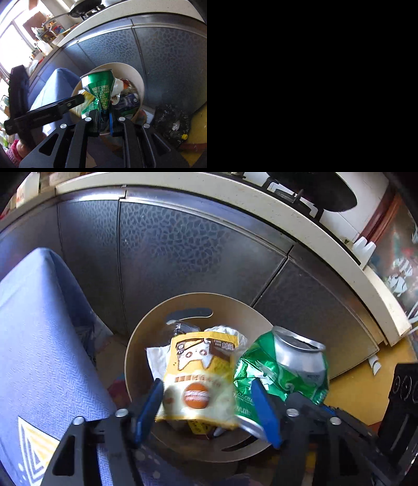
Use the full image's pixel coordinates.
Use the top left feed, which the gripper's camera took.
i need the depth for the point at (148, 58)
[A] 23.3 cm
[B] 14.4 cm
A
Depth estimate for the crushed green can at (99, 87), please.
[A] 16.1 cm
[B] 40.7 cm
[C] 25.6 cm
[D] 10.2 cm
D
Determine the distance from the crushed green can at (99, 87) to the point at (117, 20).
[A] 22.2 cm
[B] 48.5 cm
A
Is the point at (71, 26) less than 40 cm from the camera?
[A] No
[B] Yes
A
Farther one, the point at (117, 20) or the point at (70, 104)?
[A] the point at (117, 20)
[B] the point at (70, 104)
A
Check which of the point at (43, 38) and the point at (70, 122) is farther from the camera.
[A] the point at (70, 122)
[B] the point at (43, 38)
B
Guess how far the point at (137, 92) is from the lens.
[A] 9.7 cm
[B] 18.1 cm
B
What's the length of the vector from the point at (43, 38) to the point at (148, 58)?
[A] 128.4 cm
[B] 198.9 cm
A
